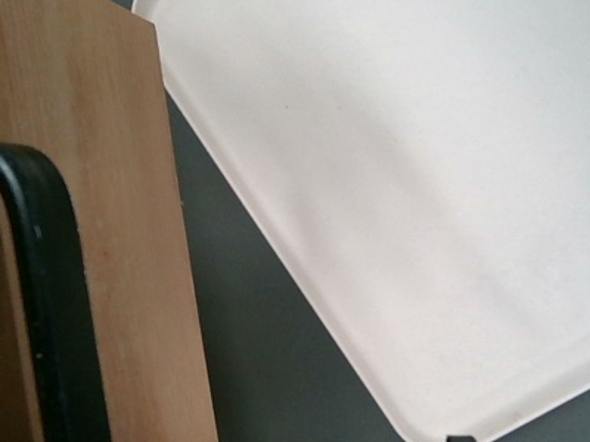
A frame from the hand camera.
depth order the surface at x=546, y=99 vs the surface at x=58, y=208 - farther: The surface at x=546, y=99.
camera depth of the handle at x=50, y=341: 112mm.
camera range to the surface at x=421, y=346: 353mm.
